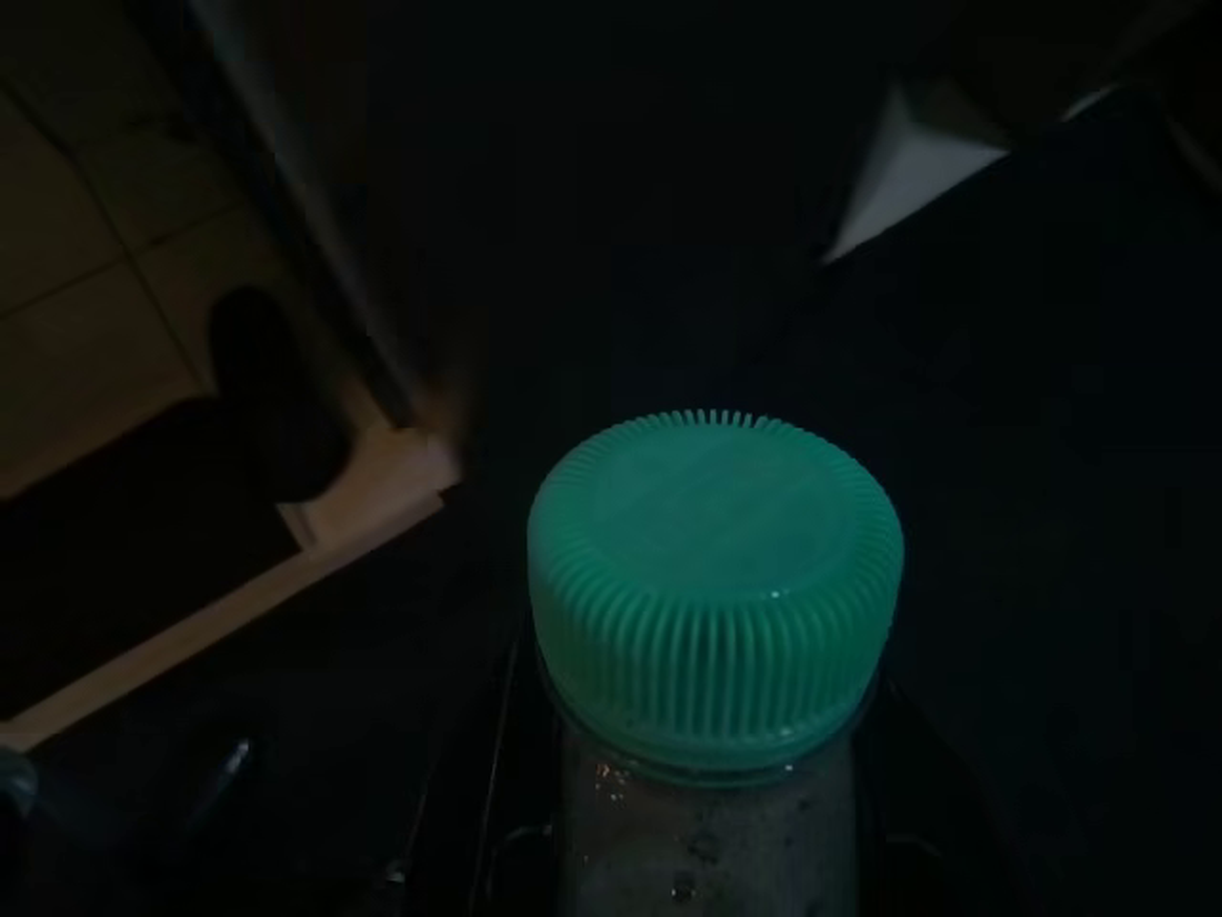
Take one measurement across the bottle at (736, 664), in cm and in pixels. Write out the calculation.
True size ~ 2.9 cm
Opposite edges: (543, 664), (875, 664)
Size in pixels = 875 - 543 = 332 px
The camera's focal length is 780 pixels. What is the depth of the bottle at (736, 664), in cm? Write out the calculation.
Distance from the camera = focal length * true size / size in pixels = 780 * 2.9 / 332 = 6.8 cm
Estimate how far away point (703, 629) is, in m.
0.060
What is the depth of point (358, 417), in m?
0.577
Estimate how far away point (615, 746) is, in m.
0.066
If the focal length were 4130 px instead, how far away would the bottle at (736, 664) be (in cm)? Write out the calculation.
Distance from the camera = focal length * true size / size in pixels = 4130 * 2.9 / 332 = 36.1 cm
